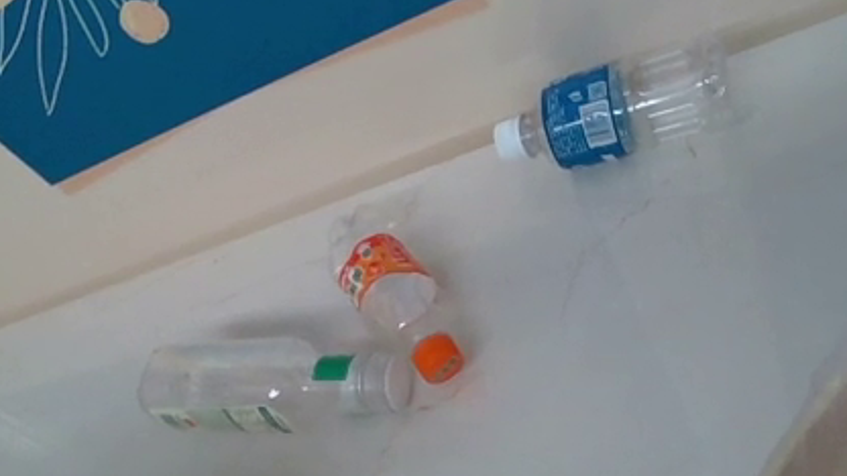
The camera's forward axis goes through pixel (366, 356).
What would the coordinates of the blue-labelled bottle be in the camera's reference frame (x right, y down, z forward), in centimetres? (15.7, -16.1, 52.7)
